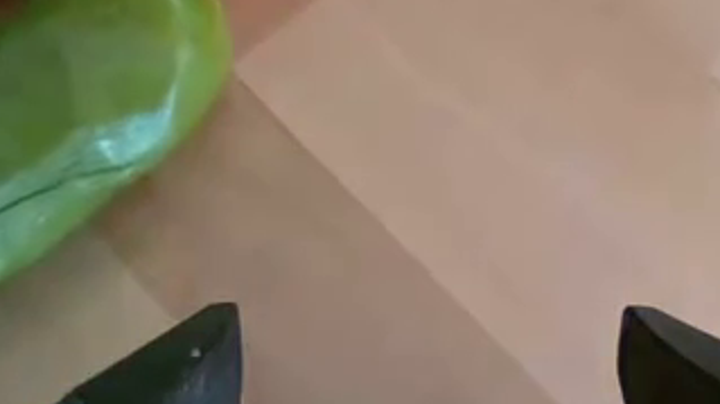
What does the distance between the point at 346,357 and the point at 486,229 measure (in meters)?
0.044

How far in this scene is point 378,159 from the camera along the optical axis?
0.574 feet

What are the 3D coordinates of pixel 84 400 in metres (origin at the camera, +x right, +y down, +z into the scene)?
(-0.027, 0.020, 0.074)

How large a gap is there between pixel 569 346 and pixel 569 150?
48 millimetres

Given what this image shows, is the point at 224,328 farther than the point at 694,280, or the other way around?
the point at 694,280

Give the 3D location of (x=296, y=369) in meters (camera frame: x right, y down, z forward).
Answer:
(-0.013, 0.036, 0.157)

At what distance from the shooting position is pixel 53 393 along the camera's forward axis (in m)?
0.151

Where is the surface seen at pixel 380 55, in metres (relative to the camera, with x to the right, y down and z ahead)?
(0.005, -0.036, 0.184)

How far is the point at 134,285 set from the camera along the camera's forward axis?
0.523 ft

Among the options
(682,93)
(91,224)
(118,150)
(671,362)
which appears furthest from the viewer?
(682,93)

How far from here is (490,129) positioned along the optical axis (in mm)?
180

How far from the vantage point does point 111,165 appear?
0.141m

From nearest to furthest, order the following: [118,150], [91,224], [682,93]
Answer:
[118,150] → [91,224] → [682,93]

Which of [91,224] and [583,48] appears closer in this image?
[91,224]

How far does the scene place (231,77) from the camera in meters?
0.178

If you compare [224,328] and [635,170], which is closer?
[224,328]

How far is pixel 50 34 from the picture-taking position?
0.456ft

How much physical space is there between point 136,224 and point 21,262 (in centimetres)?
2.9

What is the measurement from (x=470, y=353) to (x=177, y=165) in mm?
78

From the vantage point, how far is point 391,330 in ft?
0.532

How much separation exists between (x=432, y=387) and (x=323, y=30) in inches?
3.53

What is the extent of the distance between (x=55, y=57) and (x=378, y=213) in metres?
0.074

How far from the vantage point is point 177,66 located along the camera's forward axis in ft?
0.482
